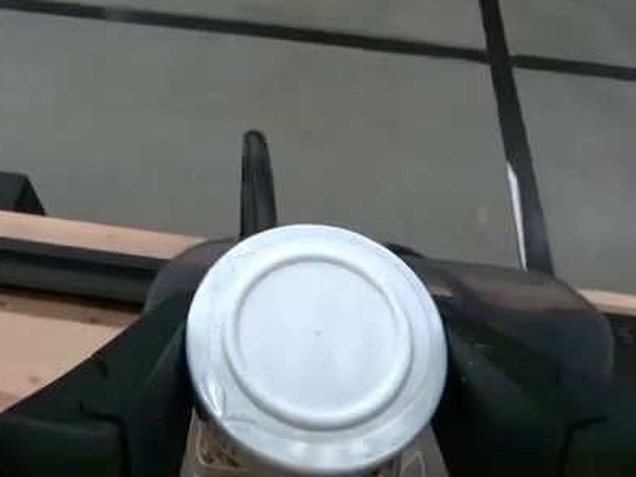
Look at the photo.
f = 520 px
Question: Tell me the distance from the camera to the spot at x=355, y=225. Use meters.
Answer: 1.38 m

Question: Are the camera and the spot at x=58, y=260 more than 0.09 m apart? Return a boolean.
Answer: true

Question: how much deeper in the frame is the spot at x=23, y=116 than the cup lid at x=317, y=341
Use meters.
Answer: 1.34 m

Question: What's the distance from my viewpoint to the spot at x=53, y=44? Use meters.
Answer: 1.62 m

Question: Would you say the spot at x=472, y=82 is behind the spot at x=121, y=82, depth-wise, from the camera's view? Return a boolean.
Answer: true

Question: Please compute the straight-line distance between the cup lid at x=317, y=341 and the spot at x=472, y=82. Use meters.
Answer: 1.86 m

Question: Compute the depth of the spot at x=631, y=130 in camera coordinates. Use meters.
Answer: 1.78 m

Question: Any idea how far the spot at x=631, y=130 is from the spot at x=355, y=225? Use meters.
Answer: 1.04 m

